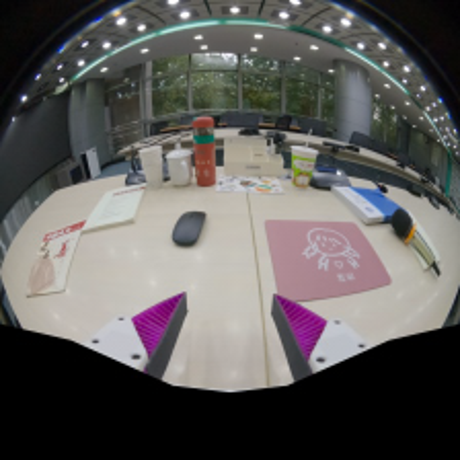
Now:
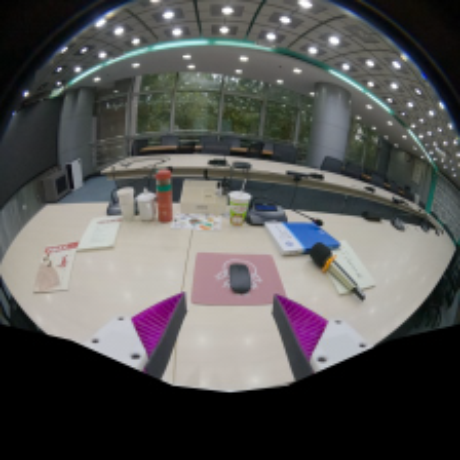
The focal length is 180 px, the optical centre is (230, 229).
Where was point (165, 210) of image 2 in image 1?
[206, 169]
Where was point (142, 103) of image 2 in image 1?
[155, 90]
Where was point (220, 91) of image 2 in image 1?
[237, 69]
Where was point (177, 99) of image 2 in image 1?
[192, 82]
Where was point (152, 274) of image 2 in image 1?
[202, 255]
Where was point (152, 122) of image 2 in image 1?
[168, 107]
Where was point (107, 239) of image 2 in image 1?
[126, 211]
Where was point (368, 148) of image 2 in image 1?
[388, 128]
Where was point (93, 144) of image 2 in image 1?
[108, 132]
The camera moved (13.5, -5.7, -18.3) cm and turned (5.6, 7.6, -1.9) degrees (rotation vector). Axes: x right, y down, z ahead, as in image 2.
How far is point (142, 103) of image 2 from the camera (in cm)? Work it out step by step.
Same point in image 1: (155, 90)
Lens distortion: too large to triangulate
Estimated depth ≈ 374.8 cm
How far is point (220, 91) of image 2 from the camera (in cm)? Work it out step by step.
Same point in image 1: (237, 69)
Lens distortion: too large to triangulate
Estimated depth ≈ 401.6 cm
